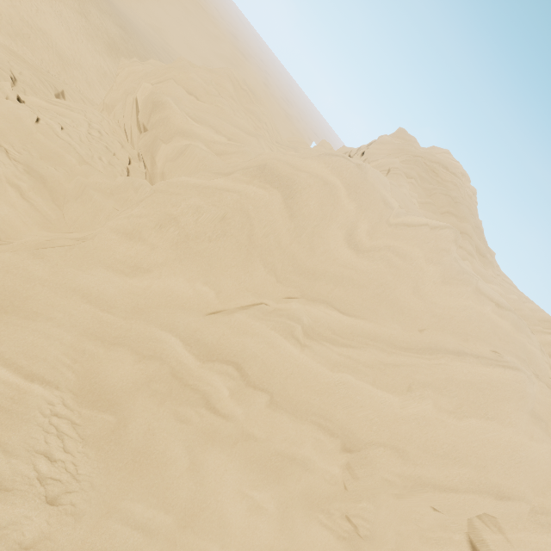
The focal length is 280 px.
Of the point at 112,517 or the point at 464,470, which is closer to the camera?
the point at 112,517

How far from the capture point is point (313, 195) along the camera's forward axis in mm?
7484

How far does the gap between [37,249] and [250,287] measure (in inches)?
216

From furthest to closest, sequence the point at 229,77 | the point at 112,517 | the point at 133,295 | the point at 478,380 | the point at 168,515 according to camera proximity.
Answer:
the point at 229,77
the point at 478,380
the point at 133,295
the point at 168,515
the point at 112,517

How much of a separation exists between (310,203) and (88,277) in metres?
5.93

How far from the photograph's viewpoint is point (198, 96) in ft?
44.1

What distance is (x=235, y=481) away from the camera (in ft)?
21.0

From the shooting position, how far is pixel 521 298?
14.4m

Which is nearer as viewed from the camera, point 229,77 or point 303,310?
point 303,310

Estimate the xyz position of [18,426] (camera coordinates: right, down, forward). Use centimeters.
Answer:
(-479, 282, 514)

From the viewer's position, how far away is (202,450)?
20.9 ft

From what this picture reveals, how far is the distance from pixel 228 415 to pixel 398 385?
4618mm

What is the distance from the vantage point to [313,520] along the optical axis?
7445 millimetres

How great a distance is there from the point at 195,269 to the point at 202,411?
3446 mm

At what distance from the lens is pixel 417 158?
17.0 metres

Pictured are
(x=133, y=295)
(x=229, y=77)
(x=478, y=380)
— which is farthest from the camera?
(x=229, y=77)

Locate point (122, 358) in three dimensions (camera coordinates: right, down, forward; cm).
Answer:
(-349, 190, 629)

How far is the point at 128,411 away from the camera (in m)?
6.04

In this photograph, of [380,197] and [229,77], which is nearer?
[380,197]

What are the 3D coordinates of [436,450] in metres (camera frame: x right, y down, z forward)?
(4.42, 4.82, 7.58)

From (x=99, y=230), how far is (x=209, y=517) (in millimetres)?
8007

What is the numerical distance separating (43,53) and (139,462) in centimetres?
4645

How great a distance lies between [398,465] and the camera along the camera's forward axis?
7.43 m
